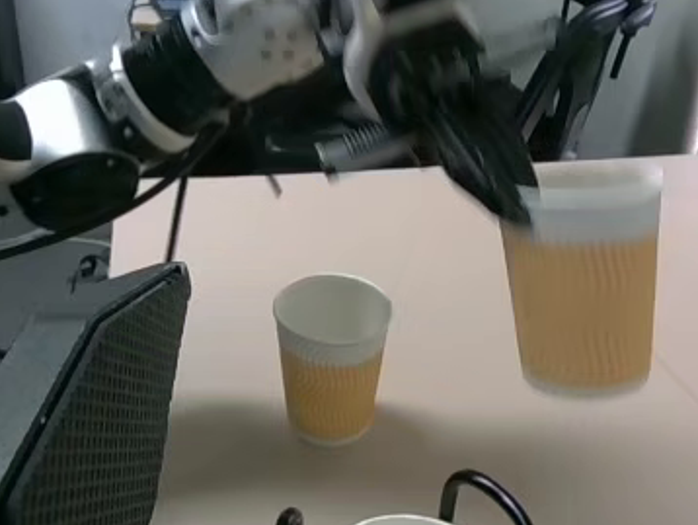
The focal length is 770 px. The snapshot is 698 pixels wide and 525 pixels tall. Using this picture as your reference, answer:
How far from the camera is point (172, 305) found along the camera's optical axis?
0.319 feet

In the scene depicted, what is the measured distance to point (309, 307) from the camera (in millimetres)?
469

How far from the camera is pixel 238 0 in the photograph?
35.9cm

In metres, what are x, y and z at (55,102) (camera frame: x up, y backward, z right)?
(0.085, -0.406, -0.155)

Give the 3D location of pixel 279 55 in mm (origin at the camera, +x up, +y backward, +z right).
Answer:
(104, -381, -35)

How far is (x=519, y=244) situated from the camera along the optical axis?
0.330 meters

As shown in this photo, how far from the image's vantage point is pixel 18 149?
389 millimetres

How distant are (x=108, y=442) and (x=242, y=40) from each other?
0.322 meters

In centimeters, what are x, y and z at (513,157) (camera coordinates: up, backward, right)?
(4.4, -31.4, 6.8)

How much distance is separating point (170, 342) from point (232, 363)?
438mm

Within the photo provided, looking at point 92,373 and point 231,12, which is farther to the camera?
point 231,12

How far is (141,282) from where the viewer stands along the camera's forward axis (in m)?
0.091

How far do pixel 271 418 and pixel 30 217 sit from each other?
0.185m

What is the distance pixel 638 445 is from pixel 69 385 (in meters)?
0.463

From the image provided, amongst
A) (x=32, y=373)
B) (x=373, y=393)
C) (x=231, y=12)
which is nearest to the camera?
(x=32, y=373)

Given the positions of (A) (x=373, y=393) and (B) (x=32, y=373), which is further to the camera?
(A) (x=373, y=393)

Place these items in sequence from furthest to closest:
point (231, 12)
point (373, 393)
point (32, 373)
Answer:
1. point (373, 393)
2. point (231, 12)
3. point (32, 373)

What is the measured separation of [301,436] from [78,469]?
1.348ft

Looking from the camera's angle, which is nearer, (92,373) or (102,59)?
(92,373)

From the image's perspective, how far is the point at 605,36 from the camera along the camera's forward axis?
1065 mm

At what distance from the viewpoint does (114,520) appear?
0.258 ft

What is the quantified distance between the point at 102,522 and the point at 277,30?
0.323 meters

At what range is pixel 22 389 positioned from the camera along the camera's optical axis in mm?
70
